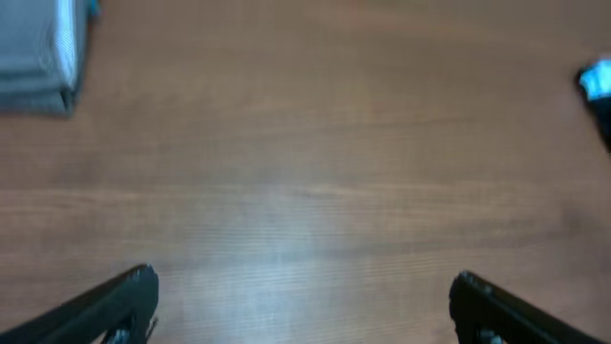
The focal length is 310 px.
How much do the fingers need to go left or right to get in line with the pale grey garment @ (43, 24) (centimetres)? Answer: Left: 24.0 centimetres.
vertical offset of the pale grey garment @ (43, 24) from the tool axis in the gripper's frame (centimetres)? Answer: Up: 7.0 centimetres.
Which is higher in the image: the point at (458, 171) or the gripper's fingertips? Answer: The point at (458, 171).
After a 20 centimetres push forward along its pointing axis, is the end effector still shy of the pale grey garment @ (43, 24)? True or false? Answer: True.
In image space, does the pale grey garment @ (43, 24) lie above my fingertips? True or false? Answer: True.
